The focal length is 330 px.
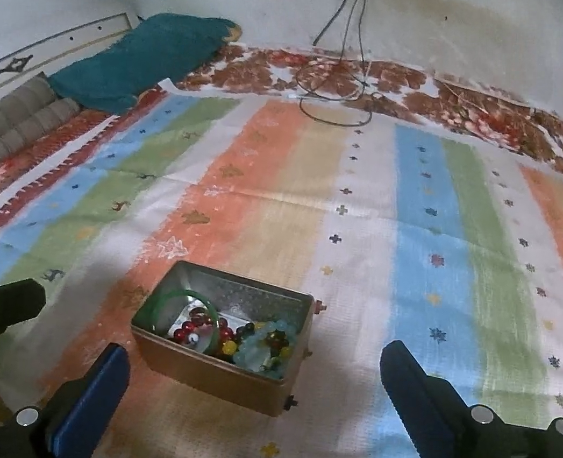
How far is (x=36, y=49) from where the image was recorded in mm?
742

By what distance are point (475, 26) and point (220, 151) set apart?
91.8cm

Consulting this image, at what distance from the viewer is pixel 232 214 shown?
0.460 meters

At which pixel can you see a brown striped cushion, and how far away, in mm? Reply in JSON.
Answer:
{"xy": [9, 128], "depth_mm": 618}

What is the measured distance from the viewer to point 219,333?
31.3 cm

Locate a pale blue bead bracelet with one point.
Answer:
[262, 346]

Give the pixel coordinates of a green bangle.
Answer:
(176,298)

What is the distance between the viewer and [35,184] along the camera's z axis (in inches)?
20.19

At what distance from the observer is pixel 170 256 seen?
0.389 meters

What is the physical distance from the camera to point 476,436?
5.9 cm

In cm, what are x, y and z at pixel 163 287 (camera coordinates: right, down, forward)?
(-11.0, 5.3, 29.2)

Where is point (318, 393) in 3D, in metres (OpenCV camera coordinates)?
(0.035, 0.147, 0.271)

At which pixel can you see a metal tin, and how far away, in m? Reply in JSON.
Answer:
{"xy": [208, 376], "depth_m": 0.242}

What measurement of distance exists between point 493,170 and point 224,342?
0.667 m

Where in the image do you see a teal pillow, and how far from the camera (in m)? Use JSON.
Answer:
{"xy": [149, 53], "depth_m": 0.855}

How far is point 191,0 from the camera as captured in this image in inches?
40.07

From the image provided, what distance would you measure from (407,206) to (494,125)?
0.582m

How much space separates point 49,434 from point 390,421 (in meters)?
0.275

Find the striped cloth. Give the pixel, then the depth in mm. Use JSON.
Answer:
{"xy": [423, 231], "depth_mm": 448}

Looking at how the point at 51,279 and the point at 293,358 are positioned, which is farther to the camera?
the point at 51,279

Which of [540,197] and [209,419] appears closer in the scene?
[209,419]

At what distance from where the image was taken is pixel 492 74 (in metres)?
0.852
